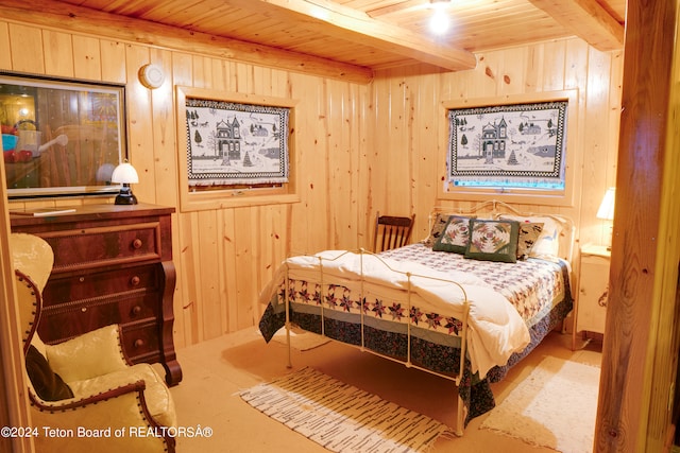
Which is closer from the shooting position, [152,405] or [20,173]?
[152,405]

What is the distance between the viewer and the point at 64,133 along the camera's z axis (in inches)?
120

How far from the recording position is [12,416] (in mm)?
793

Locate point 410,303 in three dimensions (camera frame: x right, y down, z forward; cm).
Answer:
(38, 41, 262)

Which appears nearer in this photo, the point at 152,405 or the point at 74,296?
the point at 152,405

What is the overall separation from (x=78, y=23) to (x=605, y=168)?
12.4 feet

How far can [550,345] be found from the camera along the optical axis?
382 cm

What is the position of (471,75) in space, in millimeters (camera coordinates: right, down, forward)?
(1167, -1342, 4352)

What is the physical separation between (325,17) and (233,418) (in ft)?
7.74

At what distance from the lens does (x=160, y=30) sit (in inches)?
135

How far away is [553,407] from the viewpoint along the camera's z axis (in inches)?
111

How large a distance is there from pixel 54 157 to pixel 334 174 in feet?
8.11

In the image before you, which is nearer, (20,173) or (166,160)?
(20,173)

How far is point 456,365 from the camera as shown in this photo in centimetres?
247

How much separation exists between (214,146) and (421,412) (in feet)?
8.27

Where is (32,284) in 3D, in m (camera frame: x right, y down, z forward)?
(-0.93, 0.18, 1.47)

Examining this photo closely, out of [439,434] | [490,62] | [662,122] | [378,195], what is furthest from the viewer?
[378,195]

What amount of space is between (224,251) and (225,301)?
414 mm

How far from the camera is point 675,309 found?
206 cm

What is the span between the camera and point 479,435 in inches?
100

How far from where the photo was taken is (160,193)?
140 inches

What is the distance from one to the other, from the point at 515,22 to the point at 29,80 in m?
3.18

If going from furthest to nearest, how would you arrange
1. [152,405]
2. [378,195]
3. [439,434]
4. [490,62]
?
[378,195] → [490,62] → [439,434] → [152,405]
